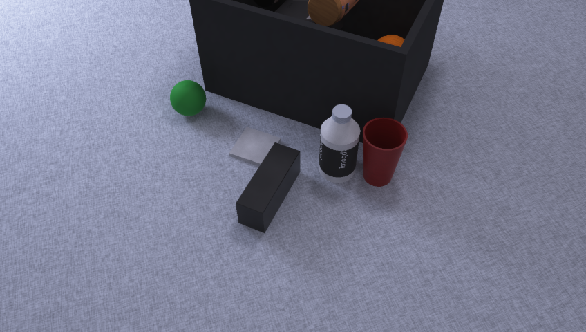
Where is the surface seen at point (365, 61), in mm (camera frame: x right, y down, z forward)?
(114, -163, 845)

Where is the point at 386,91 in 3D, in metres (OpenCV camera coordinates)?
(0.151, -0.120, 0.872)

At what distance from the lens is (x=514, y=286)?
0.806 metres

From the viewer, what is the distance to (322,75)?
90.7 centimetres

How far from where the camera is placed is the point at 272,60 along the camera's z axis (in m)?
0.933

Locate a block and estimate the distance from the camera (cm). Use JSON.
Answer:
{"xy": [268, 187], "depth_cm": 85.3}

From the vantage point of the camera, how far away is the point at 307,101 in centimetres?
97.0

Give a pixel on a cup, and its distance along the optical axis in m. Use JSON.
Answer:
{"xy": [380, 158], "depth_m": 0.855}

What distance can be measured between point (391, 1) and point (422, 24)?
0.680 ft

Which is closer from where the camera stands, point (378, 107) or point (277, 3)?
point (378, 107)

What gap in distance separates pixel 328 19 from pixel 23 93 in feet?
2.053

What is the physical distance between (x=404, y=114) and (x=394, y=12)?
0.661 feet

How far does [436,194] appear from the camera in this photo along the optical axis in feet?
2.994

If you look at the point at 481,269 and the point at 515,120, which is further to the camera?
the point at 515,120

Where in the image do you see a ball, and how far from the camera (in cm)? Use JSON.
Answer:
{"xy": [188, 97], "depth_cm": 98.3}

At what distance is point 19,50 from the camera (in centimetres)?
115.8

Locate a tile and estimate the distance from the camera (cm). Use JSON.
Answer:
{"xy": [253, 146], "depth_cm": 97.2}

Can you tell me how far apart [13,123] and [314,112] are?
56.9 cm

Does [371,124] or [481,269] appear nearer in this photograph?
[481,269]

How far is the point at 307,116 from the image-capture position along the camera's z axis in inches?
39.33

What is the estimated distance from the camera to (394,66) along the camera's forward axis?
2.717 ft
